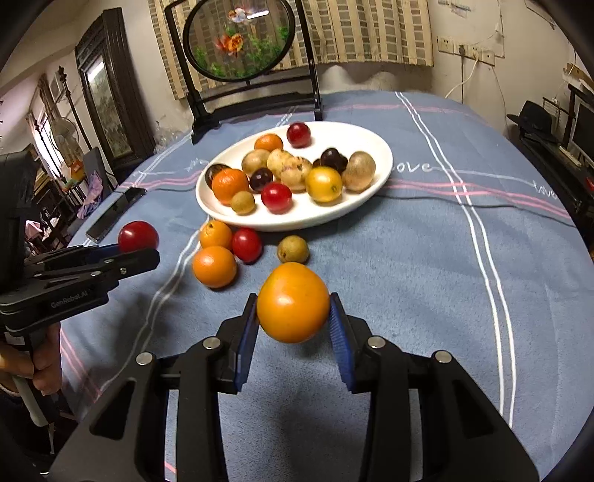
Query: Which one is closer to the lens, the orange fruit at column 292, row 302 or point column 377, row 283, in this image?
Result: Should be the orange fruit at column 292, row 302.
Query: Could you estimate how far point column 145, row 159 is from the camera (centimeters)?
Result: Looks like 132.6 centimeters.
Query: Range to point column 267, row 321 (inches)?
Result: It's 3.9 inches away.
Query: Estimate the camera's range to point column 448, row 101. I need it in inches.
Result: 17.7 inches.
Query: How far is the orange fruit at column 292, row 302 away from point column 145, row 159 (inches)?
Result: It comes to 68.8 inches.
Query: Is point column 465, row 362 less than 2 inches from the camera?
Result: No
